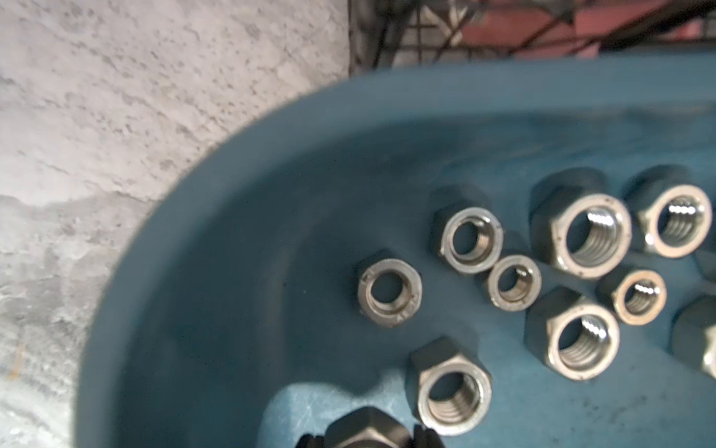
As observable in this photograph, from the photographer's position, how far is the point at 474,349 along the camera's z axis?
0.112 meters

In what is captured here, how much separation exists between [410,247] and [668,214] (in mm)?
82

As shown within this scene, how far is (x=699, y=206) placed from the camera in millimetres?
103

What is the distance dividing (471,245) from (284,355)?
6.6 cm

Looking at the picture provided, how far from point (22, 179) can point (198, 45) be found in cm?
6.1

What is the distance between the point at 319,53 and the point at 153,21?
44 mm

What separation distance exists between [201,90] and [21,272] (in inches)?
2.87

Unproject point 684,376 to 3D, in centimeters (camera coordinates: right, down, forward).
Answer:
(11.7, 5.1, 11.9)

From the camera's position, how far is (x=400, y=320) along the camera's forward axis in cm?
10.3

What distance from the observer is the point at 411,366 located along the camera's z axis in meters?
0.109

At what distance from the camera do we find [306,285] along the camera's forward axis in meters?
0.106

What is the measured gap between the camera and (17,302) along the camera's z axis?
105 mm

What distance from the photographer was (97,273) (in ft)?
0.347

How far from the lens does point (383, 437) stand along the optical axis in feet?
0.275

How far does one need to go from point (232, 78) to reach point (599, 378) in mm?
149

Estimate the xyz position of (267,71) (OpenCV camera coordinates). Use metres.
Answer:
(-0.025, -0.040, 0.101)

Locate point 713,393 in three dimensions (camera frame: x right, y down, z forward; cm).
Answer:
(13.1, 5.8, 12.1)

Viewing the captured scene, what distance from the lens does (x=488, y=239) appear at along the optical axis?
10.3 centimetres
